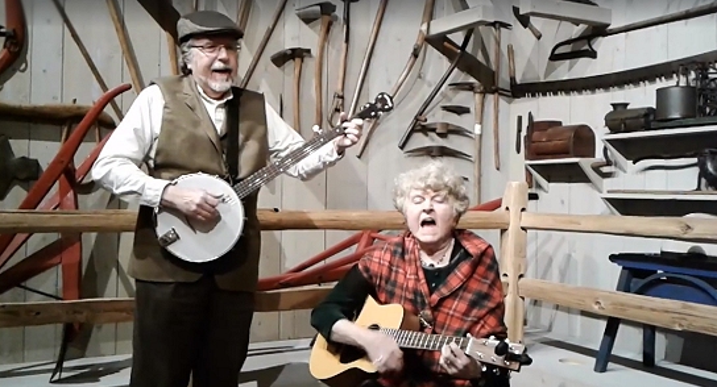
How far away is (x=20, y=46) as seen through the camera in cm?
284

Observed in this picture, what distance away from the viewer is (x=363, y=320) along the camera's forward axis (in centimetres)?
168

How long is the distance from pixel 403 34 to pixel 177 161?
2.31 meters

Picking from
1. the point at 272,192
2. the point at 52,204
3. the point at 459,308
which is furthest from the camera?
the point at 272,192

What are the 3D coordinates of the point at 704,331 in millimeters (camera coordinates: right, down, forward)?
(1166, 464, 2182)

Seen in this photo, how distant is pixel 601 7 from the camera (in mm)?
3480

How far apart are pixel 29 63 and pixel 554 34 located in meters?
2.86

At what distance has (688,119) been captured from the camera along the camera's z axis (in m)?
2.77

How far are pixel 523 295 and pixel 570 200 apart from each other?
1.10 m

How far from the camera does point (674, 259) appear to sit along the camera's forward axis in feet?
8.93

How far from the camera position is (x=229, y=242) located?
1723mm

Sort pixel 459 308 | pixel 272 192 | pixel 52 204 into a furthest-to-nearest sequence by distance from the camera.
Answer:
pixel 272 192, pixel 52 204, pixel 459 308

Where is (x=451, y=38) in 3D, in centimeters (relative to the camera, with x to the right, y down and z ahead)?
(58, -97, 400)

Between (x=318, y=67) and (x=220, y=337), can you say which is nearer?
(x=220, y=337)

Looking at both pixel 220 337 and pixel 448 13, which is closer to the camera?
pixel 220 337

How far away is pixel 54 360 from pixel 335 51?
6.87ft

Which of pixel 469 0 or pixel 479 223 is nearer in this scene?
pixel 479 223

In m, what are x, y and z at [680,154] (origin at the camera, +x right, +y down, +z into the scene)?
(1.51, -0.18, 3.03)

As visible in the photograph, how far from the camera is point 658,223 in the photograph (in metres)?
2.38

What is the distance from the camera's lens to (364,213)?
2.67 meters

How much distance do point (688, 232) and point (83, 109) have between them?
8.34 feet

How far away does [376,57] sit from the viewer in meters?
3.66

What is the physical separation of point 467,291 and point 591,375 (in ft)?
5.36
